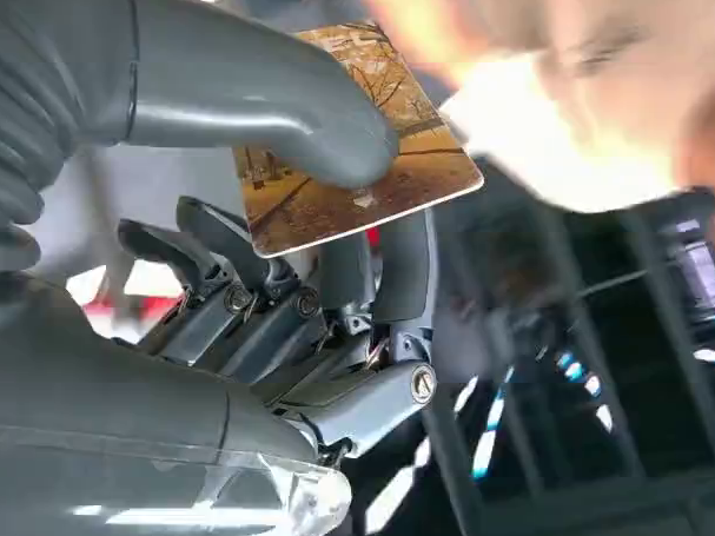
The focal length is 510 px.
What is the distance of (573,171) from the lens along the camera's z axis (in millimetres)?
679

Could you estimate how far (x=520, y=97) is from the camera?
677 mm

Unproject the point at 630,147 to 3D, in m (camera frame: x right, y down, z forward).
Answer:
(0.347, -0.153, 0.628)

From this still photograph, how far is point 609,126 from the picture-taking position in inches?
25.09

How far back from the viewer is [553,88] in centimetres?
66.5

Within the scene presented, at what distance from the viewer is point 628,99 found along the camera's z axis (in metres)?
0.615

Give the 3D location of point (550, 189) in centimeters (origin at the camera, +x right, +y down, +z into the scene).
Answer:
(27.5, -11.3, 71.2)

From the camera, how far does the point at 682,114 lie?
0.590 m

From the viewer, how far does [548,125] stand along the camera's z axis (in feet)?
2.221

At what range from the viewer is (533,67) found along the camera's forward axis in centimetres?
66.9

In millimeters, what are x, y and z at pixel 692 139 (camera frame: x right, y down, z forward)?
(398, -153, 582)

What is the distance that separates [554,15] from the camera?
0.646 metres

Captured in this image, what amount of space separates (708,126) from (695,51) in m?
0.097
